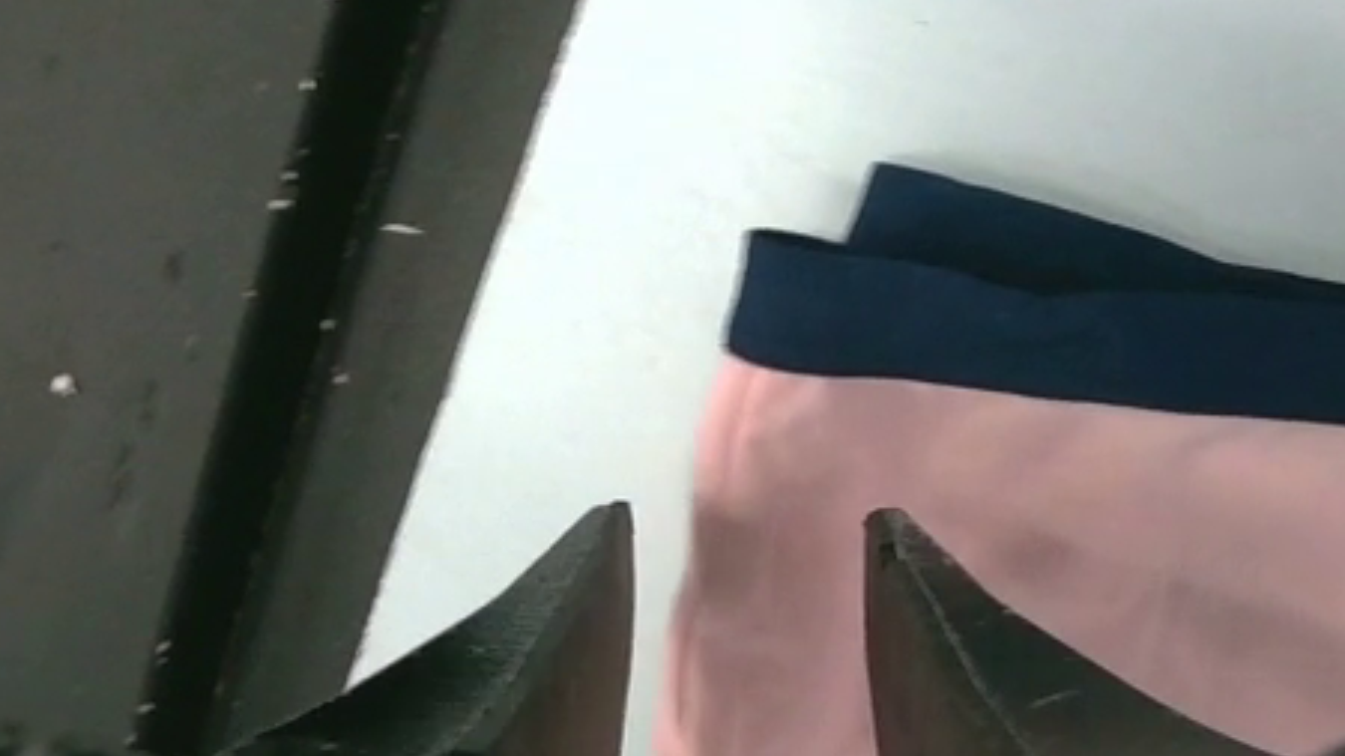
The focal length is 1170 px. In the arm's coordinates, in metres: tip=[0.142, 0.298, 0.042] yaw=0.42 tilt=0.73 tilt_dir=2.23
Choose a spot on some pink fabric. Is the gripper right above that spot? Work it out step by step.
Pink fabric: pixel (1316, 587)
Going straight down, the gripper lands at: (778, 489)
Offset right in the picture: about 0.075 m
Offset up in the picture: about -0.012 m
Picture right, in the arm's axes = (cos(yaw), sin(yaw)) = (cos(0.42), sin(0.42)) = (0.913, 0.408)
Picture up, in the arm's axes = (-sin(yaw), cos(yaw)) = (-0.408, 0.913)
Move = offset right * picture right + offset up * picture up = 0.075 * (0.913, 0.408) + (-0.012) * (-0.408, 0.913) = (0.073, 0.020) m
Goal = tip + move = (0.142, 0.298) + (0.073, 0.020) = (0.215, 0.318) m
Length of the move = sqrt(0.073^2 + 0.020^2) = 0.076 m
Lined up (within 0.02 m)? 0.076 >= 0.02, so no
